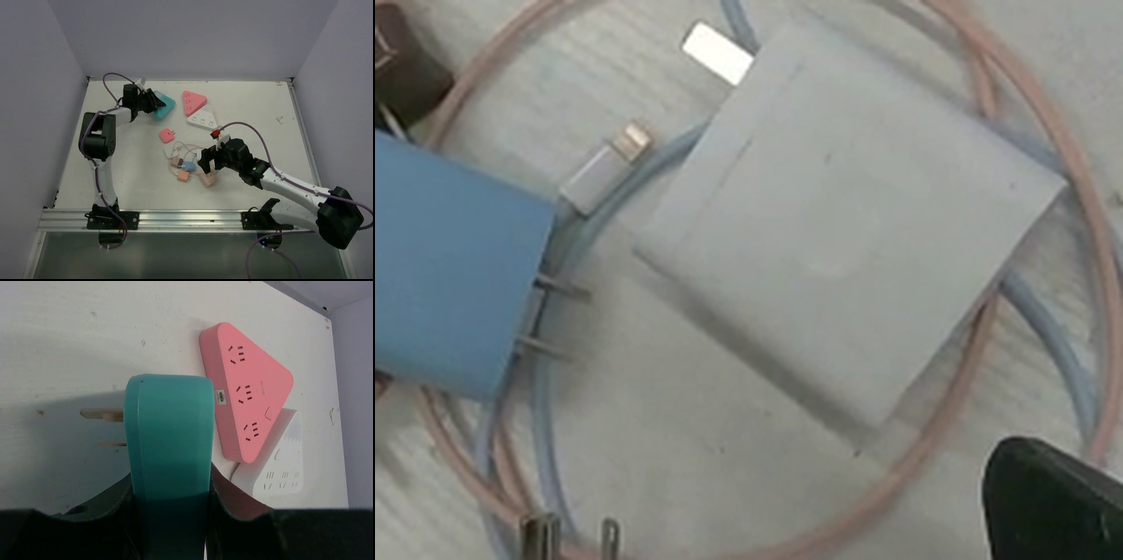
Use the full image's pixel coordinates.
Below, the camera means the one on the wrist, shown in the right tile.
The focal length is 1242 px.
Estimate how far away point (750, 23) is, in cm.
25.2
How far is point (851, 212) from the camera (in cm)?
20.8
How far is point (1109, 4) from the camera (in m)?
0.236
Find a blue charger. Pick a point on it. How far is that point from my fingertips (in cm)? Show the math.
Where the fingertips would meet: pixel (627, 471), depth ~ 14.9 cm
Blue charger: pixel (426, 256), depth ~ 22.4 cm
Forward = object depth - fingertip depth = 22.4 - 14.9 = 7.5 cm
Right of the fingertips ~ -3.7 cm
Down from the fingertips ~ -3.0 cm
Total distance = sqrt(forward**2 + right**2 + down**2) = sqrt(7.5**2 + (-3.7)**2 + (-3.0)**2) = 8.9 cm
